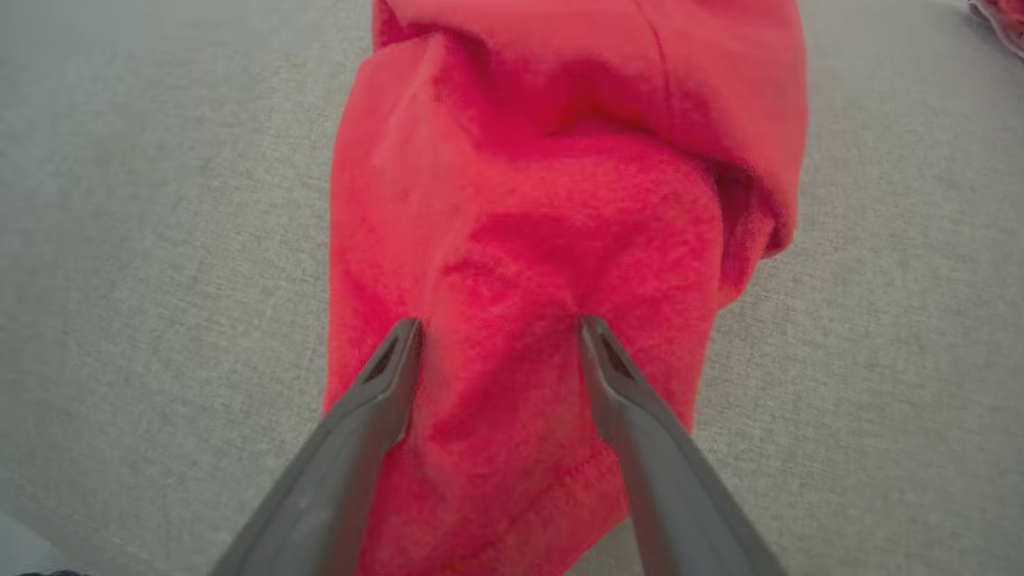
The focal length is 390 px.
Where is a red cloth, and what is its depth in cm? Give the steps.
Location: (570, 146)
Endpoints: (330, 286), (742, 288)
Size in pixels = sqrt((742 - 330)^2 + (288 - 286)^2) = 412 px
Real size: about 12.9 cm
Distance from the camera = focal length * real size / size in pixels = 390 * 12.9 / 412 = 12.2 cm
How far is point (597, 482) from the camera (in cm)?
10.4
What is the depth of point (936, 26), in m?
0.219
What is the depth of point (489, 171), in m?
0.108
